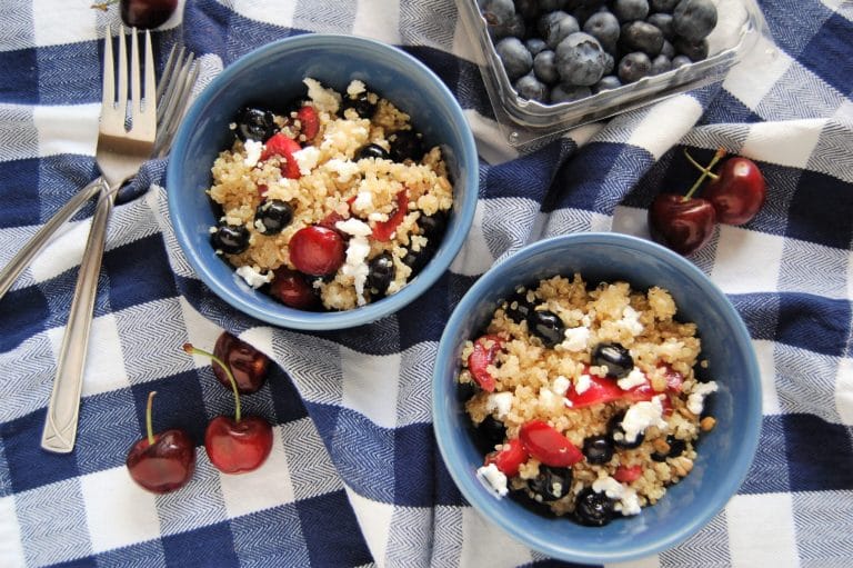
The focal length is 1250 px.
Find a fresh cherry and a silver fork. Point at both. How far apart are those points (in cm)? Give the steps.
Fresh cherry: at (234, 432), depth: about 51.2 cm
Silver fork: at (114, 173), depth: about 53.8 cm
Difference in the image plane: about 12.2 cm
Depth difference = 53.8 - 51.2 = 2.6 cm
Total distance = sqrt(difference in the image plane^2 + depth difference^2) = sqrt(12.2^2 + 2.6^2) = 12.5 cm
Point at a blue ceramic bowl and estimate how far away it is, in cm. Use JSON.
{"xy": [282, 88], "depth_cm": 51.2}
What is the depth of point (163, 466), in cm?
51.2
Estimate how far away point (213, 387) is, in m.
0.54
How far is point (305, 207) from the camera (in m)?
0.49
